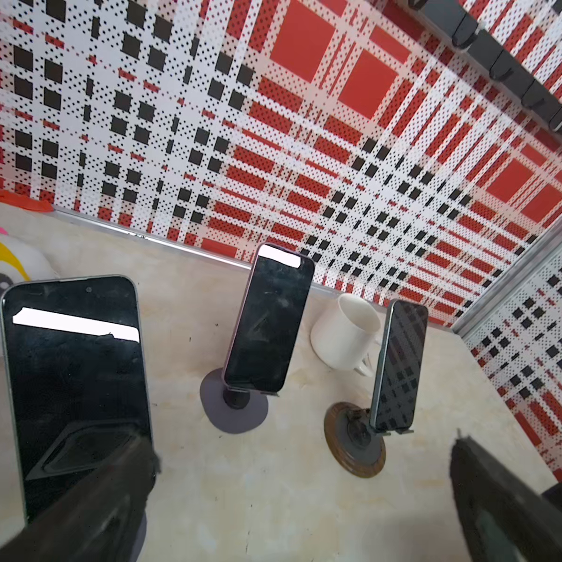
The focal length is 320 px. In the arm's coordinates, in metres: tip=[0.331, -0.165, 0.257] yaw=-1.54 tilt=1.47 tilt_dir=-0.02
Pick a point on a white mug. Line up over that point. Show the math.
White mug: at (346, 336)
Going straight down, the gripper lands: below the picture
Gap right in the picture ~ 0.168 m
Gap up in the picture ~ 0.298 m
Picture right, in the arm's axes = (cos(yaw), sin(yaw)) = (cos(-1.54), sin(-1.54)) = (0.031, -1.000)
Picture up, in the arm's axes = (-sin(yaw), cos(yaw)) = (1.000, 0.031)
Move = gap right * picture right + gap up * picture up = 0.168 * (0.031, -1.000) + 0.298 * (1.000, 0.031) = (0.303, -0.159) m
New position = tip + move = (0.331, -0.165) + (0.303, -0.159) = (0.634, -0.324) m
Length of the move = sqrt(0.303**2 + (-0.159)**2) = 0.342 m
Lined up before the move (within 0.02 m)? 0.342 >= 0.02, so no
